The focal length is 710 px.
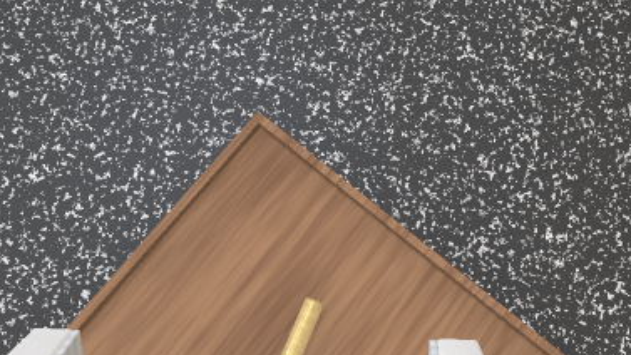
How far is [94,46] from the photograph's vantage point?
0.479 meters

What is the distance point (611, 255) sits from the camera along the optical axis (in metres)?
0.446

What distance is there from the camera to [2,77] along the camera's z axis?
475 mm

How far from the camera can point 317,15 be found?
48.1 cm

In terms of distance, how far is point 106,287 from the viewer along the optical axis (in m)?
0.432

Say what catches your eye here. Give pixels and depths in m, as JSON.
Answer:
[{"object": "tray", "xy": [246, 293], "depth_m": 0.442}]

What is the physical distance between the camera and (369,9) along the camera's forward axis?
1.581ft

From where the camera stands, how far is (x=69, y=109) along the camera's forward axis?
470mm

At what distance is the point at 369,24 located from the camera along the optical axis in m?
0.480
